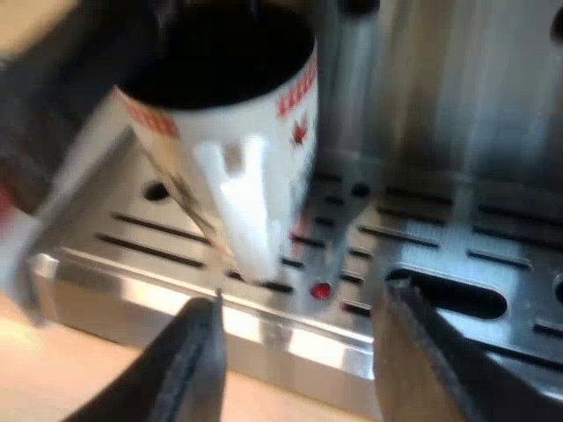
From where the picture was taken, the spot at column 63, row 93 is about 161 mm away.
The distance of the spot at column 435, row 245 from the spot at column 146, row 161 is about 195 mm.
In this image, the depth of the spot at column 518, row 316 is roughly 244 mm.
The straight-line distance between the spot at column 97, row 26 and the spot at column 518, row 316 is 208 mm.
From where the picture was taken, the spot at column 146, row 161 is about 357 mm away.
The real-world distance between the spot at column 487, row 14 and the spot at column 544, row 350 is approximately 152 mm.
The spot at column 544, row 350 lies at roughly 233 mm from the camera.
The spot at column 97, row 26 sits 173 mm from the camera.
